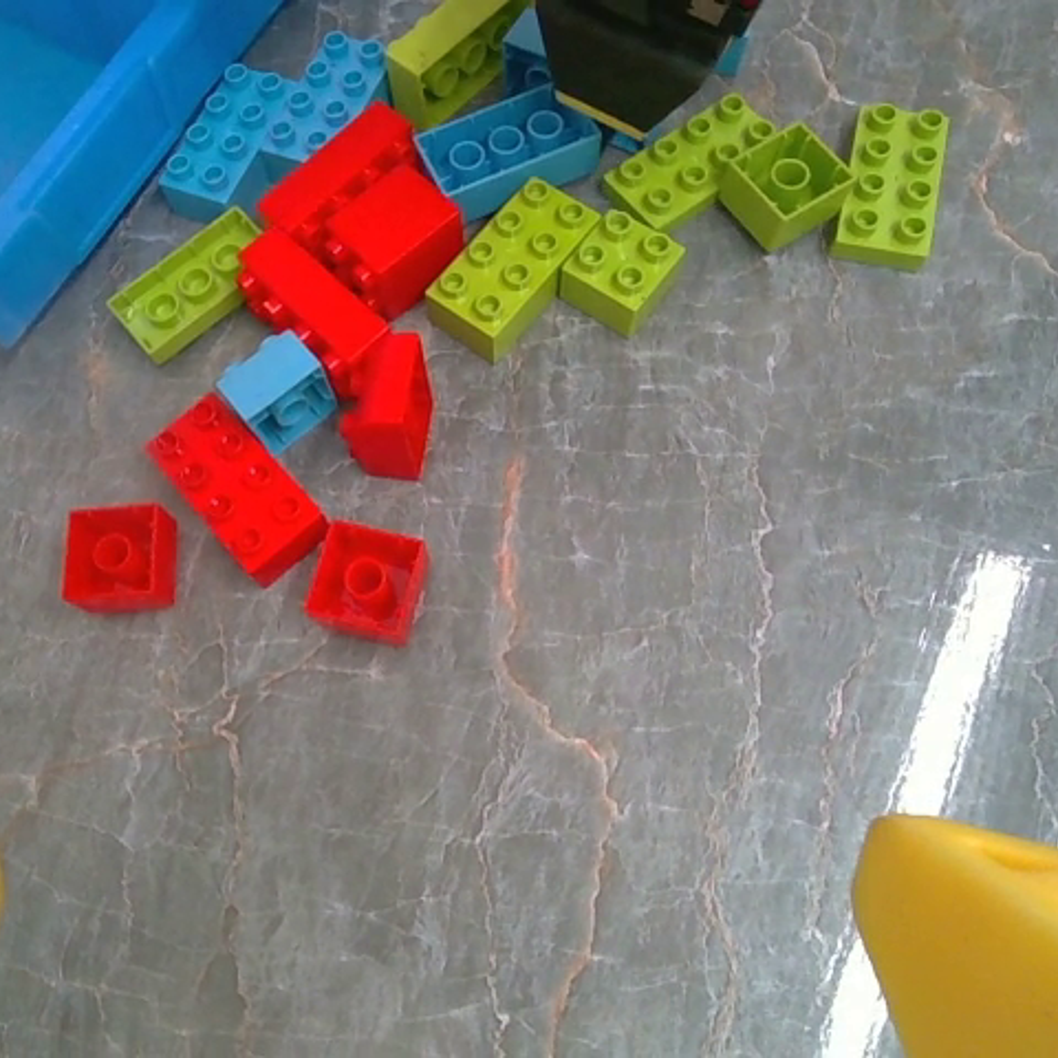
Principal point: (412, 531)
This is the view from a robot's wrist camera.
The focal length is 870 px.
Compute the position of the red square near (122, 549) relative to the camera in centimetres. Axis convention: x right, y down, z forward.
-9.8, 0.6, 29.4
